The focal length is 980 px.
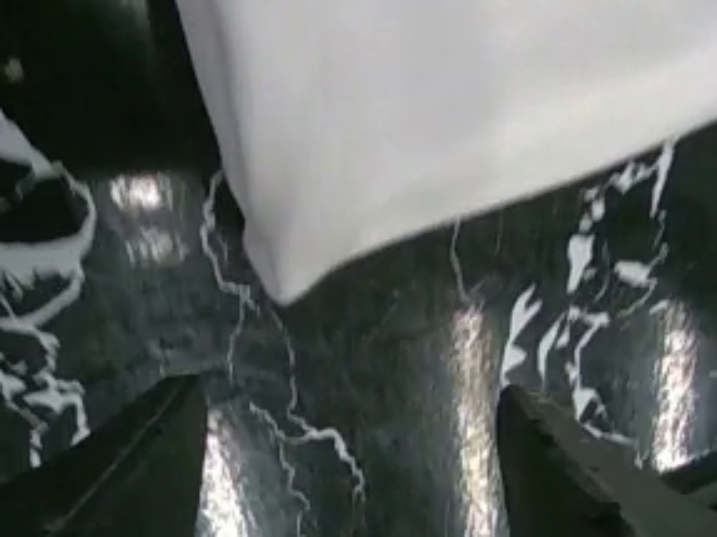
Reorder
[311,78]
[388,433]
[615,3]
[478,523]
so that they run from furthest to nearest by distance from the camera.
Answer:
[478,523] > [388,433] > [615,3] > [311,78]

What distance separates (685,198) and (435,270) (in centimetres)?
7.1

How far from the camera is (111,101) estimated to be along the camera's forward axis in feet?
0.529

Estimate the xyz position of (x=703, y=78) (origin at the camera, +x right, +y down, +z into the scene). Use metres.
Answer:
(0.067, -0.037, 0.190)

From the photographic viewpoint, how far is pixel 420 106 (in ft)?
0.530

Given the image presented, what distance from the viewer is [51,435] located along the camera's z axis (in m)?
0.185

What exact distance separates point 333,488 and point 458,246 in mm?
64

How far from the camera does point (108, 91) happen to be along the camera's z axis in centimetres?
16.0

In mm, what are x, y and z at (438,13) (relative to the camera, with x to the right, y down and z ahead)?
(13, -41, 156)

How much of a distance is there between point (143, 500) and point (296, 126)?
0.212ft

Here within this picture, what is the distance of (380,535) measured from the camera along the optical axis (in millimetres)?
241

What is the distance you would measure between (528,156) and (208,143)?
58mm

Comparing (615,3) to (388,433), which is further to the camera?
(388,433)

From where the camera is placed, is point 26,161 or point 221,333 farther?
point 221,333

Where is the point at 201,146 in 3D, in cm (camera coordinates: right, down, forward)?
(-2.8, -2.2, 17.3)

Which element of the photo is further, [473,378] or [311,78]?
[473,378]

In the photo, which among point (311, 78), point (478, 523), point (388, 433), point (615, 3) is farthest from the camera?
point (478, 523)

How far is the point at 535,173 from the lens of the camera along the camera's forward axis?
0.184 meters

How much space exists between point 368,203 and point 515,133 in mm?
31

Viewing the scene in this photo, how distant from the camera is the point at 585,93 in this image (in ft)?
0.584

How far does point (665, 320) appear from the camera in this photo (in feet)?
0.838

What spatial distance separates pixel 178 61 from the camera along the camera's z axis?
0.164 metres
